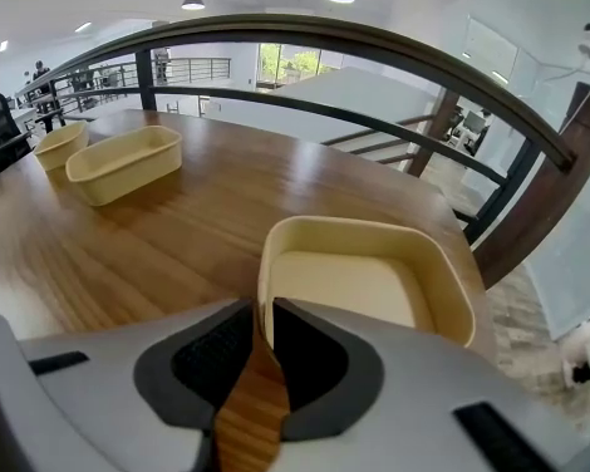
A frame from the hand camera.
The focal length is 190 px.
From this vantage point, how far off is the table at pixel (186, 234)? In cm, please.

17.4 centimetres

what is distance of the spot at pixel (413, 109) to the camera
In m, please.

1.515 metres

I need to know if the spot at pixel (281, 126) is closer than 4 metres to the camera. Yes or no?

Yes

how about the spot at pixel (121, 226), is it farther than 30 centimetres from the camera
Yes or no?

No

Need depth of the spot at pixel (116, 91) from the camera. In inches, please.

19.5 inches

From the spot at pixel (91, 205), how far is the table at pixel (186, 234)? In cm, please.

15.1 centimetres

